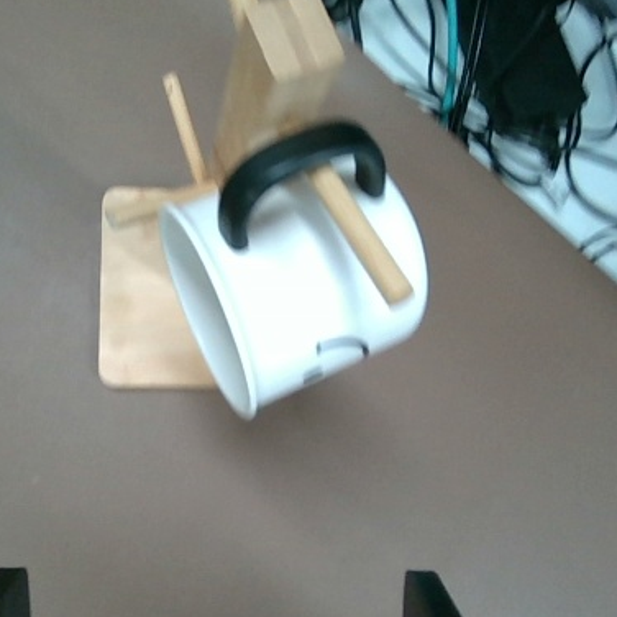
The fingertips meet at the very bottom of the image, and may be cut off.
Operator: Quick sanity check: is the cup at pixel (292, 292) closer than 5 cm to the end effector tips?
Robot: No
